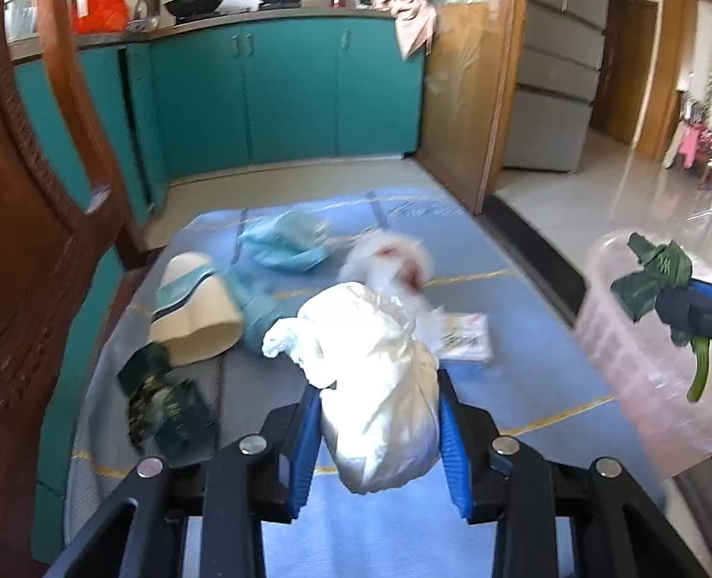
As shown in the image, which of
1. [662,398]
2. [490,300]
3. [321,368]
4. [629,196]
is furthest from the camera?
[629,196]

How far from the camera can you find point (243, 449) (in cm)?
7.4

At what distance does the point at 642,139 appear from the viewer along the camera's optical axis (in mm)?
2843

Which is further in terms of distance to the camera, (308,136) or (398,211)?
(308,136)

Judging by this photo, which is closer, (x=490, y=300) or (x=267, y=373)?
(x=267, y=373)

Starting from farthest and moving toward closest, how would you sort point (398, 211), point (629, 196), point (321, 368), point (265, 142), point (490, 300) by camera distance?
point (629, 196) → point (265, 142) → point (398, 211) → point (490, 300) → point (321, 368)

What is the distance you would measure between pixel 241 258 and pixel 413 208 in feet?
0.689

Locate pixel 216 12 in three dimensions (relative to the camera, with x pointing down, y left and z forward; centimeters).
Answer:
(-134.3, 70.4, 121.0)

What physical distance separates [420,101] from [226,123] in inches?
37.07

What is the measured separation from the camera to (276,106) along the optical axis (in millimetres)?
1416

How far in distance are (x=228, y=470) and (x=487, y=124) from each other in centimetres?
130.5

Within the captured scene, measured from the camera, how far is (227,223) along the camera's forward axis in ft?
1.354

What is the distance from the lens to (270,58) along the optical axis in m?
1.260

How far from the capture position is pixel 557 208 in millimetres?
1468

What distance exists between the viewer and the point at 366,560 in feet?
0.480

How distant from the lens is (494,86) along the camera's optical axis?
992 mm

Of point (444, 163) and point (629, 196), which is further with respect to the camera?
point (629, 196)

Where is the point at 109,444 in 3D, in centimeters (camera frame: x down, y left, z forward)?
(11.0, 18.0, 18.8)

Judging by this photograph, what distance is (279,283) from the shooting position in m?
0.320

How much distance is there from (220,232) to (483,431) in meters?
0.386

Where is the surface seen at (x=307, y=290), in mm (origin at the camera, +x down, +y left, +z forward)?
(1, 43, 312)

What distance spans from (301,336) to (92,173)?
34.3 centimetres

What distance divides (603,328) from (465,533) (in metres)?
0.185
